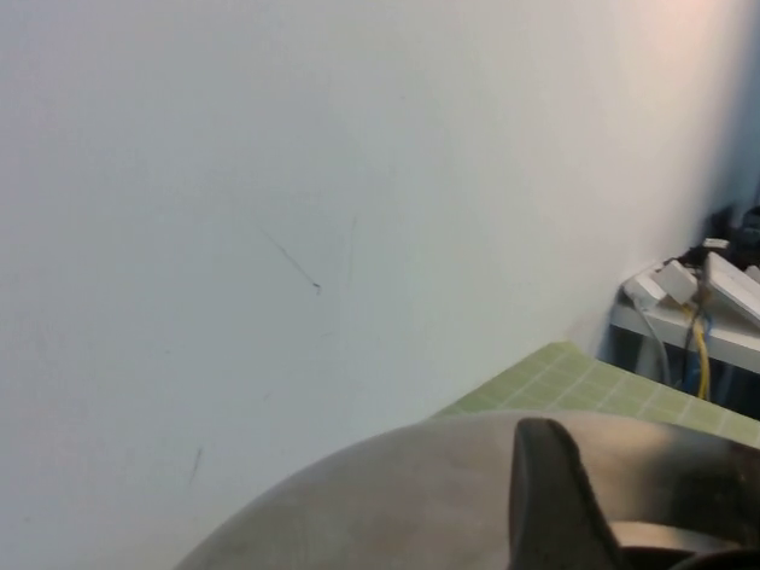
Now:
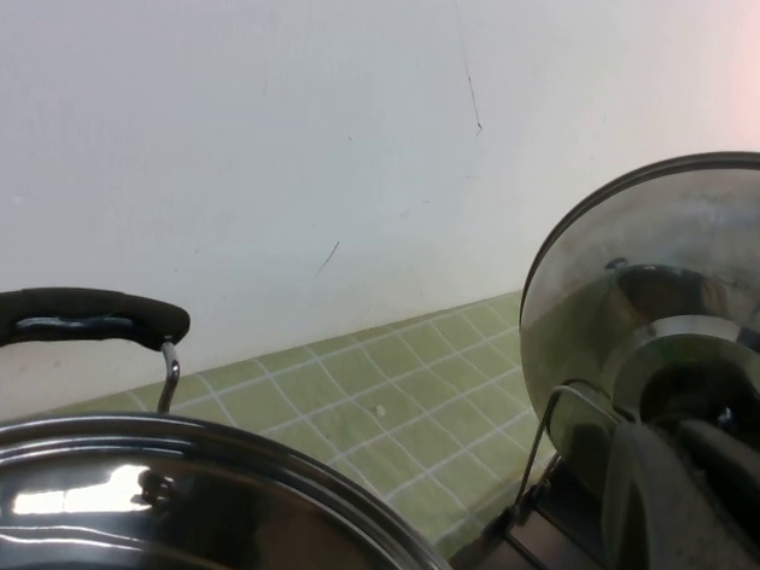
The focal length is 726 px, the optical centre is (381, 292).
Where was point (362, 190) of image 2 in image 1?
[201, 392]
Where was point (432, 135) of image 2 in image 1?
[262, 314]
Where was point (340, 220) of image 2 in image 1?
[187, 428]
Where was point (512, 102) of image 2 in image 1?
[340, 254]
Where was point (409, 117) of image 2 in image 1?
[227, 308]
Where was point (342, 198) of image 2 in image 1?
[179, 408]
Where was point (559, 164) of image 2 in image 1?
[422, 288]
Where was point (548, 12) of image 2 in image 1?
[342, 167]
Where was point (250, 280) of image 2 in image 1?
[100, 525]
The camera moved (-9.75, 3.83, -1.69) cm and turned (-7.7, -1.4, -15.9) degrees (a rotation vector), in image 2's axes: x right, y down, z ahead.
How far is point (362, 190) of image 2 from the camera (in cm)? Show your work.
In image 1: (201, 392)
Lens distortion: small
Without the rotation = (201, 392) rotated by (7.7, 1.4, 15.9) degrees = (213, 245)
Shift in x = 213 - 362 = -149 px
Pixels from centre = 213 - 381 = -168 px
Depth = (focal length · move right - pixels from centre · move ahead) / shift = (726 · (-9.75) - (-168) · (-1.69)) / (-149) = (-7078.5 - 283.92) / (-149) = -7362.42 / (-149) = 49.4 cm
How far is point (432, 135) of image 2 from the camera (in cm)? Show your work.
In image 1: (262, 314)
Lens distortion: small
Without the rotation = (262, 314) rotated by (7.7, 1.4, 15.9) degrees = (291, 186)
Shift in x = 291 - 432 = -141 px
Pixels from centre = 291 - 381 = -90 px
Depth = (focal length · move right - pixels from centre · move ahead) / shift = (726 · (-9.75) - (-90) · (-1.69)) / (-141) = (-7078.5 - 152.1) / (-141) = -7230.6 / (-141) = 51.3 cm
